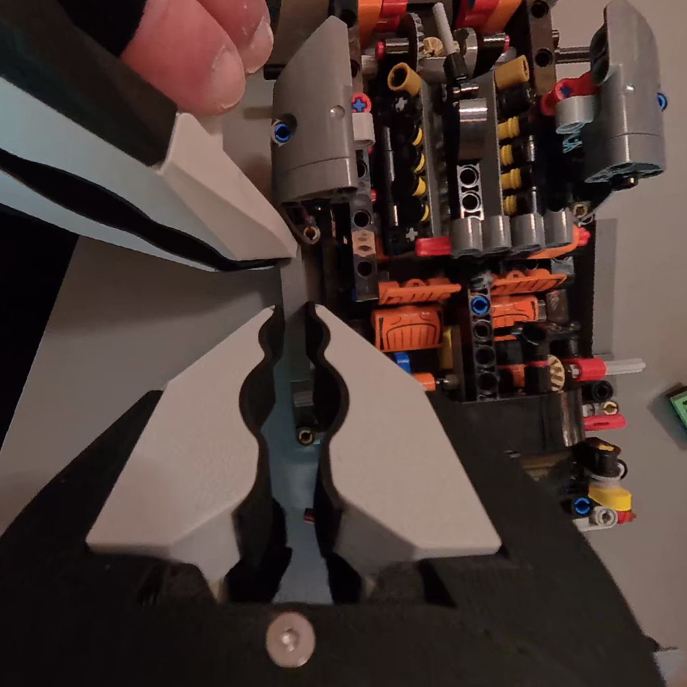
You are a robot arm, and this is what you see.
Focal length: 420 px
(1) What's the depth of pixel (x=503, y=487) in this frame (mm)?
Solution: Its depth is about 76 mm.
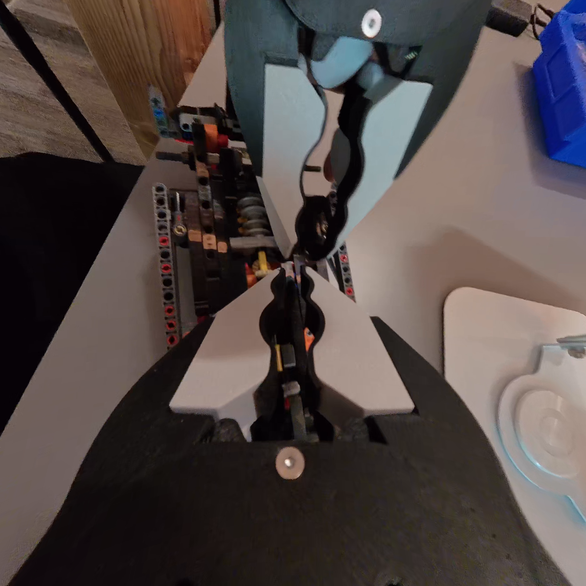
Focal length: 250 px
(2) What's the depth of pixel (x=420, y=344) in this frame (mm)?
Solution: Its depth is about 215 mm.
